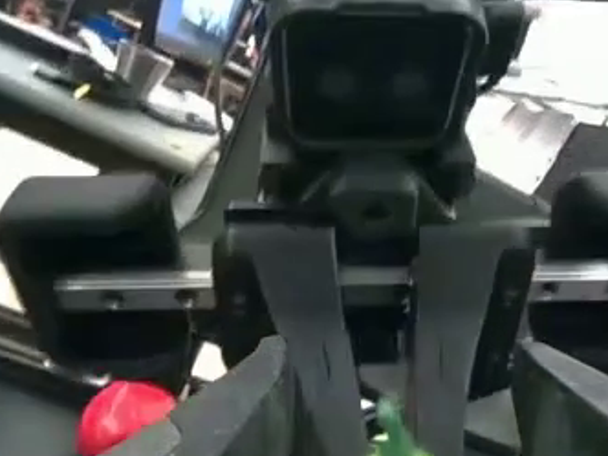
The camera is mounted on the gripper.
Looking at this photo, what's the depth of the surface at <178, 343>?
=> Maybe 18.0cm.
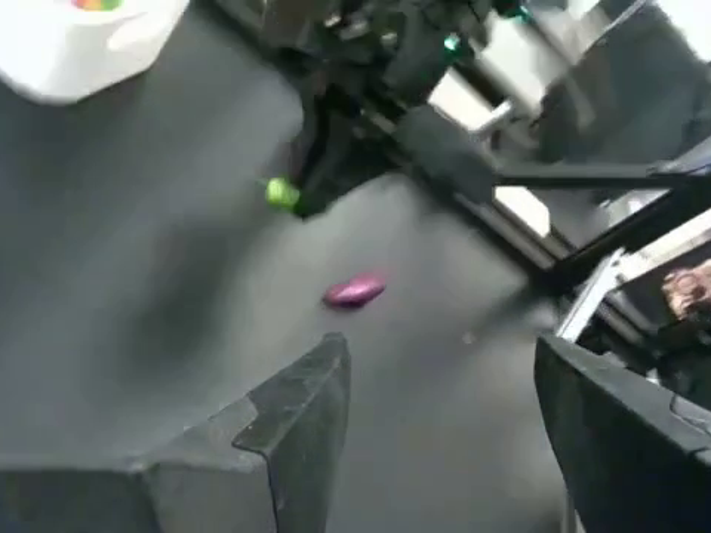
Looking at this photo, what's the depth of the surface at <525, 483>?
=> Maybe 42.2cm.
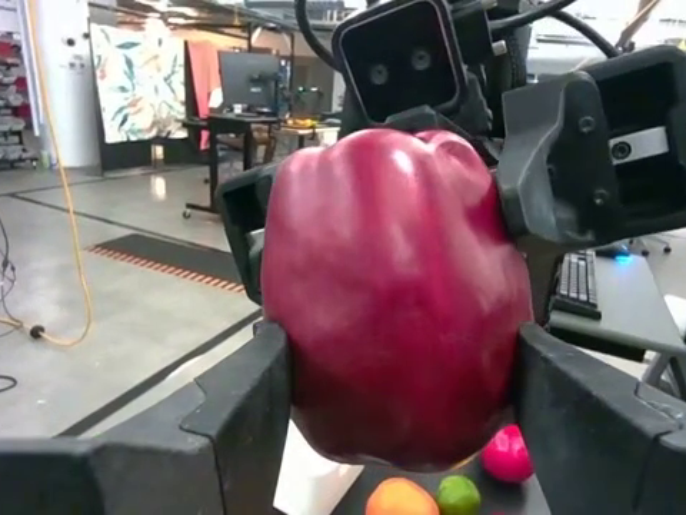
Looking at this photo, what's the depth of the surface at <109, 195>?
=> Maybe 536.3cm.
